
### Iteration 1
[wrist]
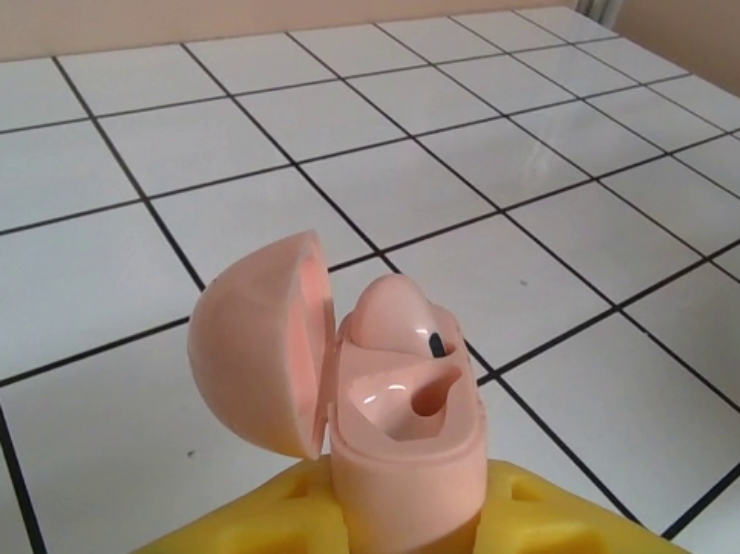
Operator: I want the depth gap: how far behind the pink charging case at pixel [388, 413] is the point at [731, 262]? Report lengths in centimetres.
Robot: around 31.3 centimetres

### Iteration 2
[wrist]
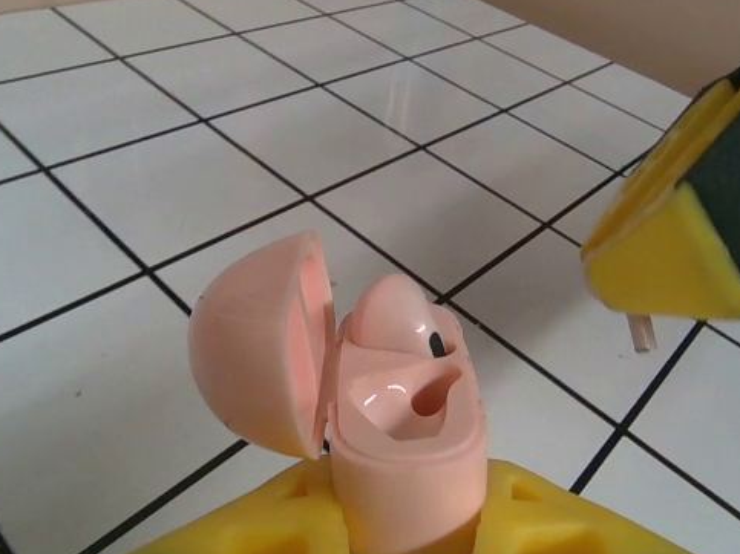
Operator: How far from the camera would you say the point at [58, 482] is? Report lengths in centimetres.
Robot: around 20.7 centimetres
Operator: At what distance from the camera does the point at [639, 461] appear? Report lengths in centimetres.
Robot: around 24.4 centimetres
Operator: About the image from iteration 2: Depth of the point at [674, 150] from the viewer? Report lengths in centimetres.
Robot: around 16.1 centimetres

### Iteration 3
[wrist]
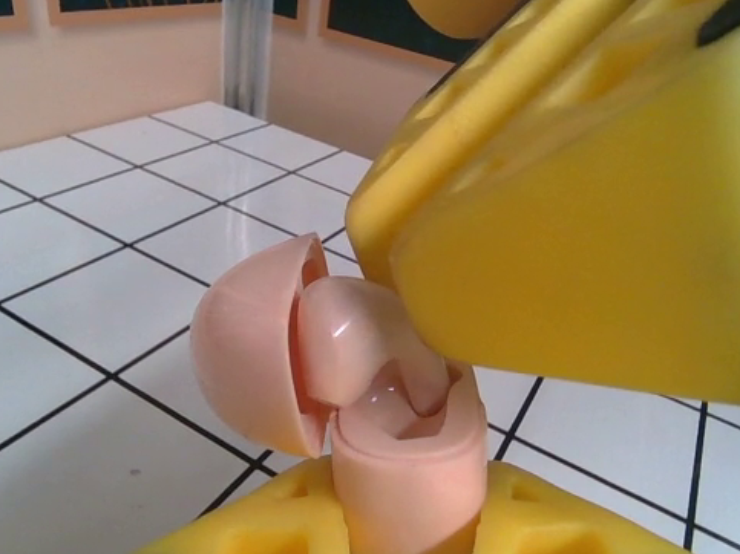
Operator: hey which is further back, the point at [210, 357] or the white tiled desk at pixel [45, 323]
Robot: the white tiled desk at pixel [45, 323]
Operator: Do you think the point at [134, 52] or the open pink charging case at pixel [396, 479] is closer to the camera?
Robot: the open pink charging case at pixel [396, 479]

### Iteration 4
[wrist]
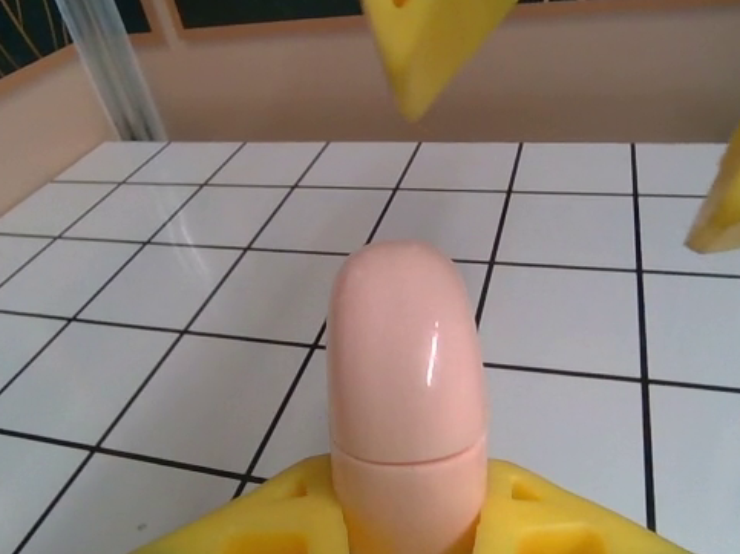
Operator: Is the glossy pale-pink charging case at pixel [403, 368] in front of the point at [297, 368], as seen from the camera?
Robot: yes
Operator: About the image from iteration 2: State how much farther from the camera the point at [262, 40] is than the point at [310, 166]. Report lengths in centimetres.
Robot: around 12.1 centimetres
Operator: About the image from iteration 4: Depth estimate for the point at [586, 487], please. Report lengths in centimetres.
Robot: around 28.6 centimetres
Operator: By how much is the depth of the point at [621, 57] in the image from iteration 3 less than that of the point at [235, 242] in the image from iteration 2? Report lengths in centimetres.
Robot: 24.7 centimetres
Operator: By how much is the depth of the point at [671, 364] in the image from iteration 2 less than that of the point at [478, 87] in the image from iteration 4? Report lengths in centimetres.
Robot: 33.3 centimetres
